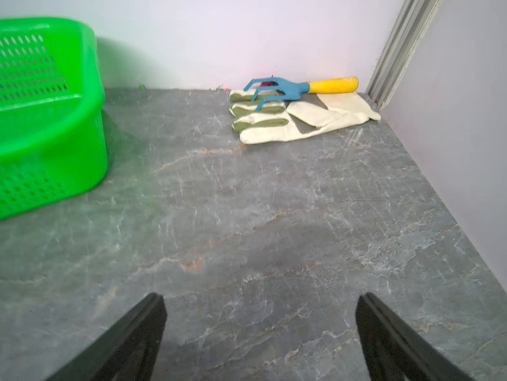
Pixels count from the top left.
[INFO] fingertip approach offset of the hand rake located at 282,89: 32.8 cm
[INFO] in-hand camera vertical offset from the gripper's centerline to the hand rake located at 282,89: 6.5 cm up
[INFO] the hand rake located at 282,89 left or right of hand: right
